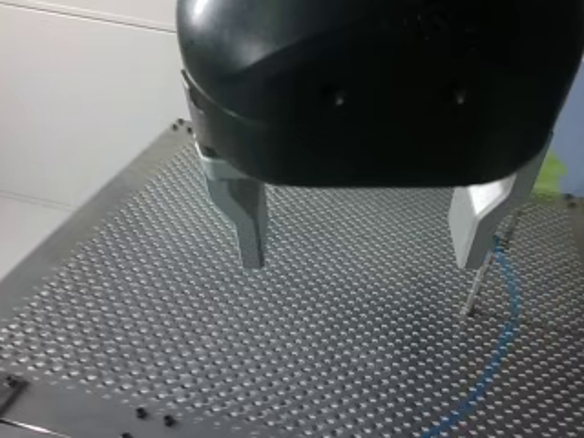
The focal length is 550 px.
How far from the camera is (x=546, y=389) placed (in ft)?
2.09

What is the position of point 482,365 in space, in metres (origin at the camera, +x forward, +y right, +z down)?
(0.660, 0.231, 0.178)

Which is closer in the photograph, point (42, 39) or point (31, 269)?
point (31, 269)

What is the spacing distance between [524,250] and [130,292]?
597mm

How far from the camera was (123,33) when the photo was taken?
157.9 centimetres

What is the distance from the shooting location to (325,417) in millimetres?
581

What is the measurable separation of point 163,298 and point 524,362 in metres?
0.46

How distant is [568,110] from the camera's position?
129.4 centimetres

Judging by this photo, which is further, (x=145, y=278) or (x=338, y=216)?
(x=338, y=216)

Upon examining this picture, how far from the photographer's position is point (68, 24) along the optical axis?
160.5cm

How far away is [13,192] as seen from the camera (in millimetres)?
2044

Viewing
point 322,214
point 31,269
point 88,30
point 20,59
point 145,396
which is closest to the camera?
point 145,396

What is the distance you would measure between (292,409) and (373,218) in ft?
1.33

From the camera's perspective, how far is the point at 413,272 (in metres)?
0.80

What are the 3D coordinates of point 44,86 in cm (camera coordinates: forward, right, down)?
(175.0, -75.2, -40.3)

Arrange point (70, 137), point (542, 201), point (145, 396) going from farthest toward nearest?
point (70, 137), point (542, 201), point (145, 396)

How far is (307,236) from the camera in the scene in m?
0.85

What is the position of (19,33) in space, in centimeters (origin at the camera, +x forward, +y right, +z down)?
(166.2, -78.5, -53.3)

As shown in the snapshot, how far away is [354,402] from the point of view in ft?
1.97

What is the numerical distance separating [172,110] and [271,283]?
1071mm

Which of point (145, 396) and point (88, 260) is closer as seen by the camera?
point (145, 396)

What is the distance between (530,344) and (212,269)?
0.43 metres

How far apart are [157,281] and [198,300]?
0.06 metres
